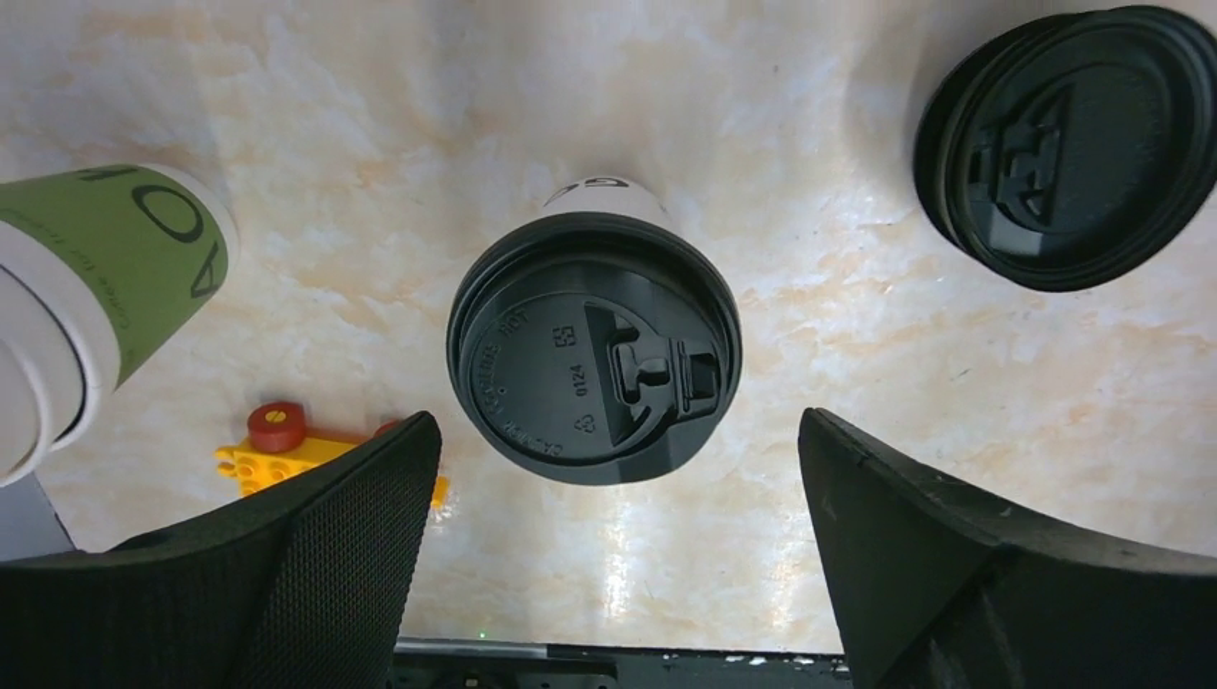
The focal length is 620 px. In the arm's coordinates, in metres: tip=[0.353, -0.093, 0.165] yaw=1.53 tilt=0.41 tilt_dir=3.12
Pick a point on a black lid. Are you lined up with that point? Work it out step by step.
Black lid: pixel (593, 326)
Spot straight below the gripper: (619, 364)
Error right in the image ~ -0.006 m
Error up in the image ~ 0.012 m
Image right, in the arm's axes = (cos(yaw), sin(yaw)) = (cos(1.53), sin(1.53)) = (0.041, 0.999)
Image up, in the arm's axes = (-sin(yaw), cos(yaw)) = (-0.999, 0.041)
Move = error right * image right + error up * image up = -0.006 * (0.041, 0.999) + 0.012 * (-0.999, 0.041) = (-0.012, -0.006) m
Goal = tip + move = (0.353, -0.093) + (-0.012, -0.006) = (0.341, -0.099) m
Length of the move = sqrt((-0.012)**2 + (-0.006)**2) = 0.013 m
Lined up (within 0.02 m)? 0.013 < 0.02, so yes
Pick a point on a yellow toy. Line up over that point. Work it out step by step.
Yellow toy: pixel (284, 448)
Spot straight below the gripper: (619, 364)
Error right in the image ~ -0.173 m
Error up in the image ~ -0.105 m
Image right, in the arm's axes = (cos(yaw), sin(yaw)) = (cos(1.53), sin(1.53)) = (0.041, 0.999)
Image up, in the arm's axes = (-sin(yaw), cos(yaw)) = (-0.999, 0.041)
Move = error right * image right + error up * image up = -0.173 * (0.041, 0.999) + (-0.105) * (-0.999, 0.041) = (0.098, -0.177) m
Goal = tip + move = (0.353, -0.093) + (0.098, -0.177) = (0.451, -0.270) m
Length of the move = sqrt(0.098**2 + (-0.177)**2) = 0.202 m
Lined up before the move (within 0.02 m)? 0.202 >= 0.02, so no
